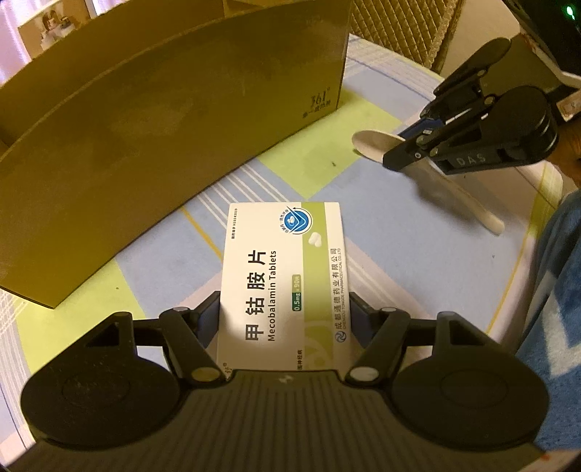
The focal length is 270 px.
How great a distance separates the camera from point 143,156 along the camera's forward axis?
0.460 ft

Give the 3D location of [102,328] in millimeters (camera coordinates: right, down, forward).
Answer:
(-64, 33, 73)

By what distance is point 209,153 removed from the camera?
18.0 cm

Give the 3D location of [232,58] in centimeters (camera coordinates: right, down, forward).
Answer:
(-3.3, -10.4, 13.3)

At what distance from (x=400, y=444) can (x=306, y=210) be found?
0.161m

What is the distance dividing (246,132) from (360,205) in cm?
10.3

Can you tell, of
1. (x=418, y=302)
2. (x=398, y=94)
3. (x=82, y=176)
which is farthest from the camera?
(x=398, y=94)

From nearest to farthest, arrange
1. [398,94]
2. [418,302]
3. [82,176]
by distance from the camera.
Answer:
[82,176], [418,302], [398,94]

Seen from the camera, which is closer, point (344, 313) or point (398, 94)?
point (344, 313)

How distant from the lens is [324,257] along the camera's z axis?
0.171m

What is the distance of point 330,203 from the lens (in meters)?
0.189

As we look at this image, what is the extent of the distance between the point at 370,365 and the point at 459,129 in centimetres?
14.0

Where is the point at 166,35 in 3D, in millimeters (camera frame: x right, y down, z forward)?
(-149, -242, 237)

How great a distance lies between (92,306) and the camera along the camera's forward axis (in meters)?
0.162

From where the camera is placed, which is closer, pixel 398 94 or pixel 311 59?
pixel 311 59

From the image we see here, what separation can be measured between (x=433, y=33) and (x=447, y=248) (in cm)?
76.7

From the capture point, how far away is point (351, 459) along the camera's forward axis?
0.035 metres

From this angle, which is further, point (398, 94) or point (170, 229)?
point (398, 94)

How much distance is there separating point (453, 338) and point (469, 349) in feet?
0.054

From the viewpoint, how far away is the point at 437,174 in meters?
0.214

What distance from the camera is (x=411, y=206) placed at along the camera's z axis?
0.663 feet

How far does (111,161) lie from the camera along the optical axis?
4.91 inches

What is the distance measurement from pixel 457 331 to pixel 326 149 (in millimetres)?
187
